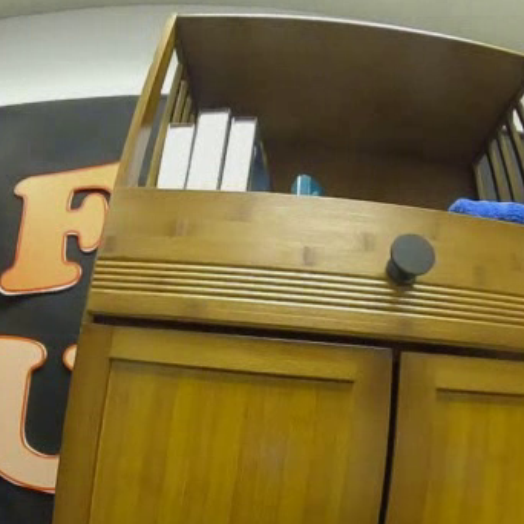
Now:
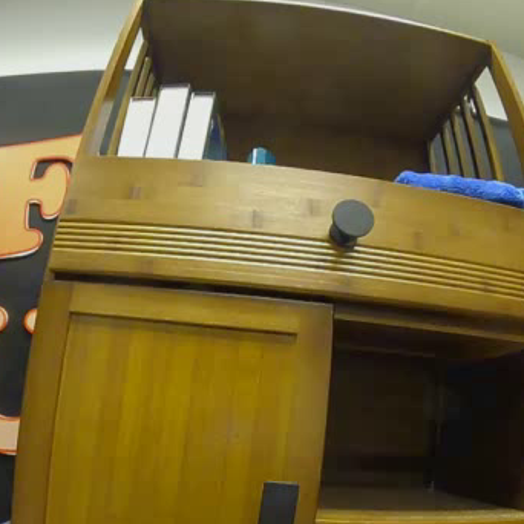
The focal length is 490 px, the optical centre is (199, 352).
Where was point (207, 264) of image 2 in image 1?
[257, 306]
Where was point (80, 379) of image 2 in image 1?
[122, 427]
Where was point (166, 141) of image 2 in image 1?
[207, 171]
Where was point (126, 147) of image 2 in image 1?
[166, 178]
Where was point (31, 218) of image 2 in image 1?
[69, 250]
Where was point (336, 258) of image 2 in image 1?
[394, 297]
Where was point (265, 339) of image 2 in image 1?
[320, 387]
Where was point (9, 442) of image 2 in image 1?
[48, 480]
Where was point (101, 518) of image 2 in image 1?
out of view
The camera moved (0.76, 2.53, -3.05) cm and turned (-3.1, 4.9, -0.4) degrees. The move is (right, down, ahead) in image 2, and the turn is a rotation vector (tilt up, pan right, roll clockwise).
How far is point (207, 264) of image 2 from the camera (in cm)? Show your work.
Same point in image 1: (257, 306)
Lens distortion: too large to triangulate
Depth ~ 45.0 cm
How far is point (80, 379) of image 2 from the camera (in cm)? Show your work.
Same point in image 1: (122, 427)
Lens distortion: too large to triangulate
Depth ~ 44.3 cm
